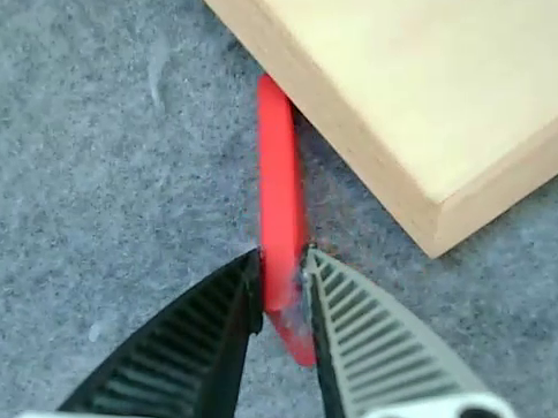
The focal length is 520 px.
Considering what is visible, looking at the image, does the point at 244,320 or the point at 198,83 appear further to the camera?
the point at 198,83

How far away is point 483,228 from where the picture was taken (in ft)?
0.491

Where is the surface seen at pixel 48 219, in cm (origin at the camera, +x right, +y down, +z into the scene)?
(-7.3, 0.3, 16.8)

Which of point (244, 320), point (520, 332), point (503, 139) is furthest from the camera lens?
point (520, 332)

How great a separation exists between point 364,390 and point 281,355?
0.092 meters

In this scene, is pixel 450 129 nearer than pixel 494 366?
Yes

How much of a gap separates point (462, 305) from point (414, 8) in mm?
88

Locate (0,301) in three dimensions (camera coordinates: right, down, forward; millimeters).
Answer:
(-94, 31, 181)

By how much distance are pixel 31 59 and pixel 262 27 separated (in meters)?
0.069

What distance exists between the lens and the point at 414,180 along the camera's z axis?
0.144 meters

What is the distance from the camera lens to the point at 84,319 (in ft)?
0.584

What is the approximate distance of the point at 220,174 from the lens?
0.155 meters

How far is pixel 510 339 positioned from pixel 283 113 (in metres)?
0.098

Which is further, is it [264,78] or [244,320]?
[264,78]

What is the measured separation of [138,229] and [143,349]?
0.246 feet

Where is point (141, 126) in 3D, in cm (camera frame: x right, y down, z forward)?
(-4.0, -2.4, 15.3)

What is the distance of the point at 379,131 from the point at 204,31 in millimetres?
55

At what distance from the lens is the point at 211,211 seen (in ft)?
0.524

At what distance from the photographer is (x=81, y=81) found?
151 millimetres

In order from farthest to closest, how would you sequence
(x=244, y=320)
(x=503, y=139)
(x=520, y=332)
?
1. (x=520, y=332)
2. (x=503, y=139)
3. (x=244, y=320)

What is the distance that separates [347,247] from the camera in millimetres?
157

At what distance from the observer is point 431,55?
0.133 meters

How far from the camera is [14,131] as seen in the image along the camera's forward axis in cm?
15.9
